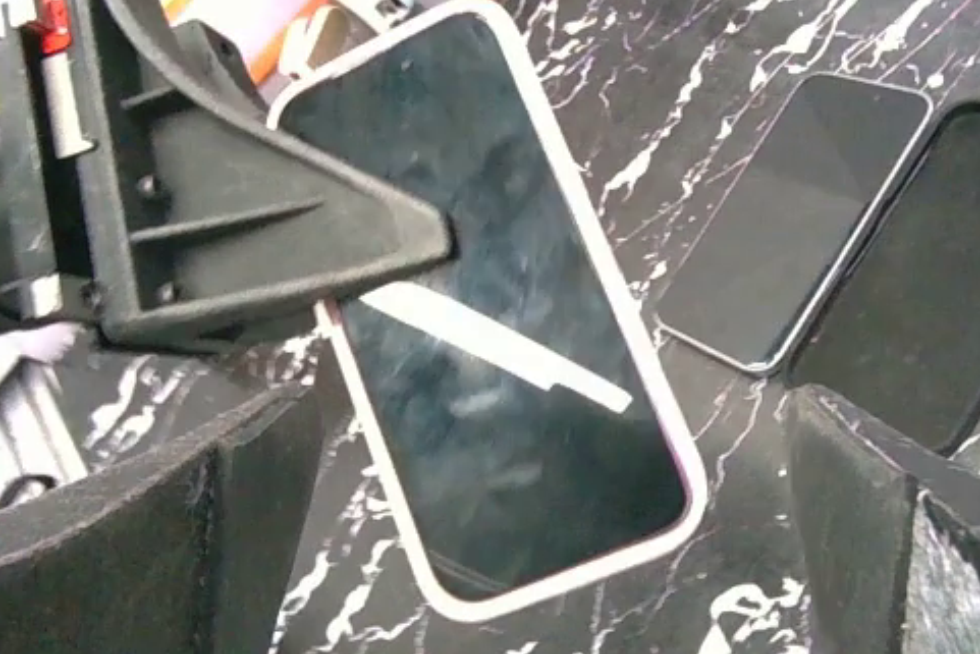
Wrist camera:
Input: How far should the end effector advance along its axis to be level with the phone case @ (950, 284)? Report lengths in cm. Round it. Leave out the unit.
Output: 14
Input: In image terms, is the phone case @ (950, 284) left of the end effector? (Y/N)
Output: N
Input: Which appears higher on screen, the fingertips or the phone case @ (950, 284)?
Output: the phone case @ (950, 284)
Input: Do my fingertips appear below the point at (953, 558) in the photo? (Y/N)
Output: N
